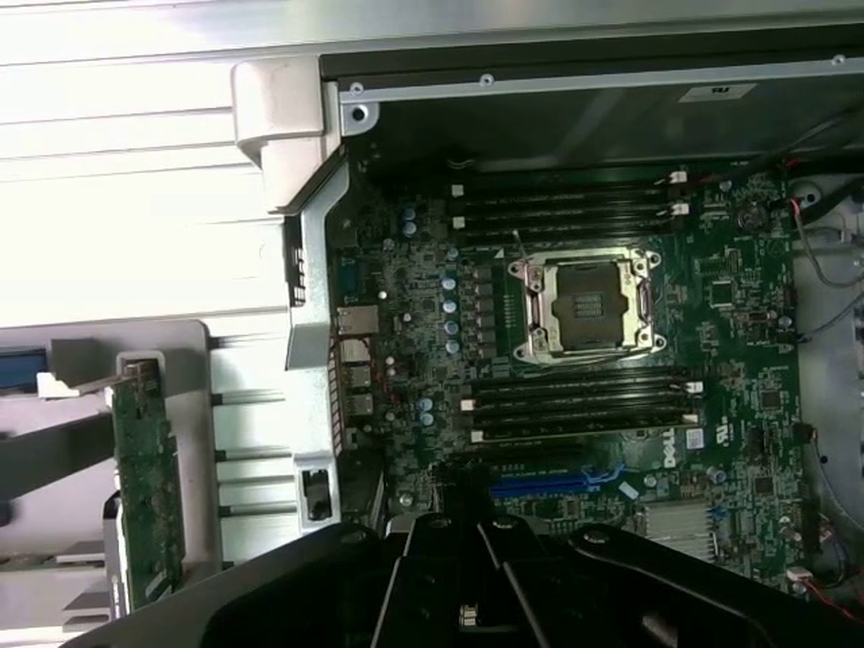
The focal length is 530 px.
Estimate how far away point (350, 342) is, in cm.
32.2
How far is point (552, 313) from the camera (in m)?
0.350
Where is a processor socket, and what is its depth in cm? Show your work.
Position in the image: (589, 303)
Edges: (525, 310), (650, 302)
Size in pixels = √((650 − 525)² + (310 − 302)²) = 125 px
Real size ≈ 8.4 cm
Depth = focal length × real size ÷ size in pixels = 530 × 8.4 ÷ 125 = 35.6 cm
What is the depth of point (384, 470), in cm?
35.3
